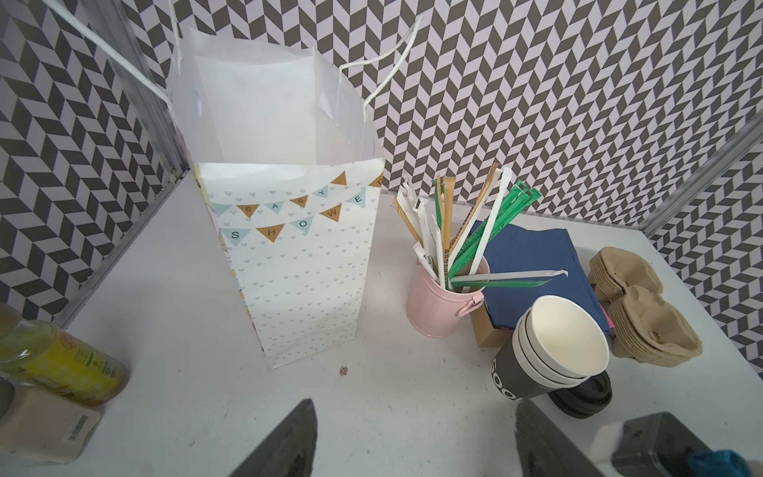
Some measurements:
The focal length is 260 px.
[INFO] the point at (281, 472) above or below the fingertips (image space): Below.
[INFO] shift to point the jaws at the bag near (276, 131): Left by 0.161 meters, up by 0.068 meters.
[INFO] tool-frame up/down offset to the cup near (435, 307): Down by 0.129 meters.
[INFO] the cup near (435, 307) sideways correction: Right by 0.042 meters.
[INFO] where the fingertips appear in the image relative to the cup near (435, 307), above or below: Below.
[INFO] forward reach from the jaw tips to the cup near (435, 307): 0.228 meters.
